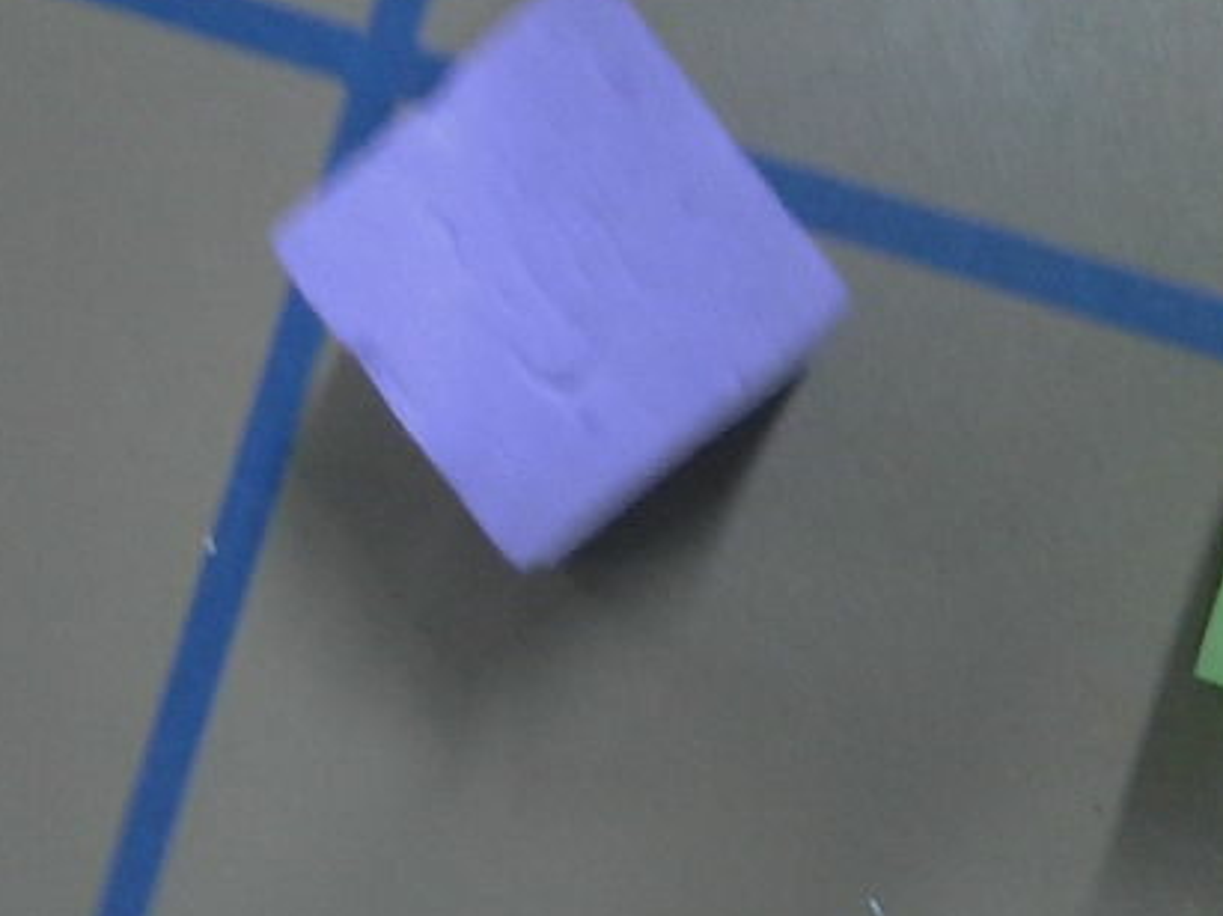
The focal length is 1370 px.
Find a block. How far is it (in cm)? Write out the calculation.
Location: (566, 278)
Opposite edges: (429, 101), (695, 444)
Size in the image = √((695 - 429)² + (444 - 101)²) = 434 px
Physical size ≈ 6.3 cm
Distance from the camera = focal length · physical size / size in the image = 1370 · 6.3 / 434 = 19.9 cm
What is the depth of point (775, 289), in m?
0.193
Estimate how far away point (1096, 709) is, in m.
0.239
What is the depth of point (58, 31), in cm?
25.8
